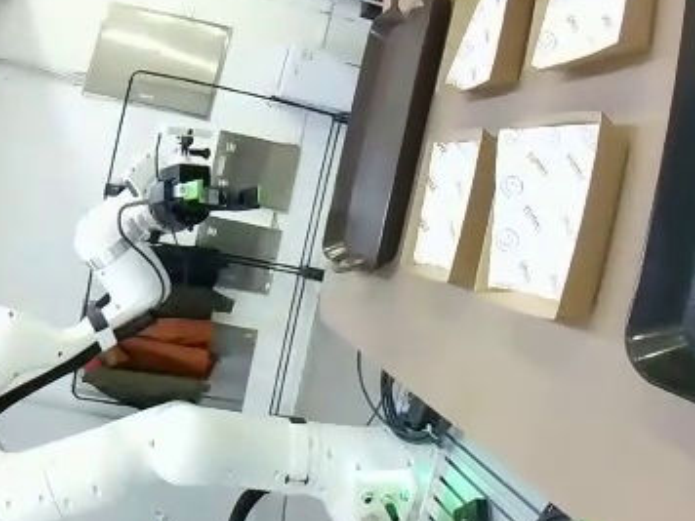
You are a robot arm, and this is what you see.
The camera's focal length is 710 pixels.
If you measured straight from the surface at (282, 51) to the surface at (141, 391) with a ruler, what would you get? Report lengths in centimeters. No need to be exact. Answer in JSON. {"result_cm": 238}
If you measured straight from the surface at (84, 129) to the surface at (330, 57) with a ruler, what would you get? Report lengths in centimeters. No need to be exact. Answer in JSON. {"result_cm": 166}
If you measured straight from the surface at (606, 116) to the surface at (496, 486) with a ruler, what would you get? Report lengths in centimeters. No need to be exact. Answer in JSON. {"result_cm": 48}
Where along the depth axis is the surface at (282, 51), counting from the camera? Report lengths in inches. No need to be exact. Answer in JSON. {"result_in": 180}
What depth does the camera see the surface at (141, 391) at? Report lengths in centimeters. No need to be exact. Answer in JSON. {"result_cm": 424}
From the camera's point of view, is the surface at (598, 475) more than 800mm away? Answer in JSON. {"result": false}
